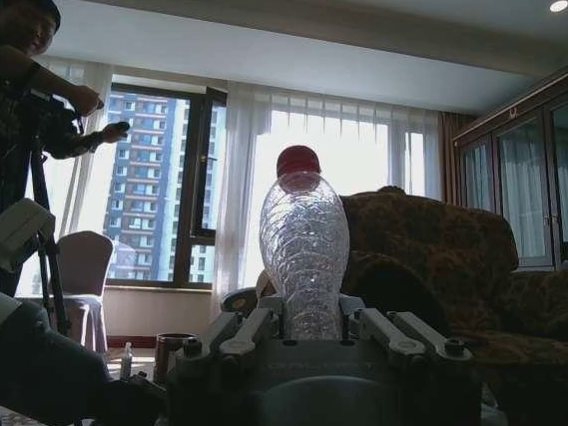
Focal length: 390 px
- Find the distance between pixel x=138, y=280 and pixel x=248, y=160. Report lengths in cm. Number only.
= 137.8
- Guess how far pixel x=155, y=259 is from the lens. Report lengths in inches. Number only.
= 133.2
